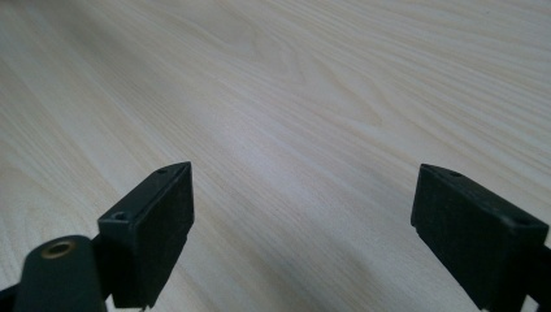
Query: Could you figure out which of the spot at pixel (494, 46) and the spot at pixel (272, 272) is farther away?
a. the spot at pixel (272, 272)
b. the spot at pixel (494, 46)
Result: b. the spot at pixel (494, 46)
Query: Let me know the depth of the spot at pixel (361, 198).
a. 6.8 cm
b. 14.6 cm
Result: b. 14.6 cm
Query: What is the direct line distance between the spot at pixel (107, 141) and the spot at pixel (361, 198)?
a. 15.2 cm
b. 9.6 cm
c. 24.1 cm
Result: a. 15.2 cm
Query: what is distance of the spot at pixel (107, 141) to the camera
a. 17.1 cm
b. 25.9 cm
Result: a. 17.1 cm
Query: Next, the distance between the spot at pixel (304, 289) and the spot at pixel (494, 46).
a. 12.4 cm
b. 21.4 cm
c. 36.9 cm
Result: b. 21.4 cm
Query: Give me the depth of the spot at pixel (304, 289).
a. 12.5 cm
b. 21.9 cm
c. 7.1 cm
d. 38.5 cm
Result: a. 12.5 cm
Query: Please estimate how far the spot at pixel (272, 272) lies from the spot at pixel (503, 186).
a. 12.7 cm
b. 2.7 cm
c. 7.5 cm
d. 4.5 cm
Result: a. 12.7 cm
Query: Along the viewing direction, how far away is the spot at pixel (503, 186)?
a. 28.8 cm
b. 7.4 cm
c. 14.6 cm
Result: c. 14.6 cm
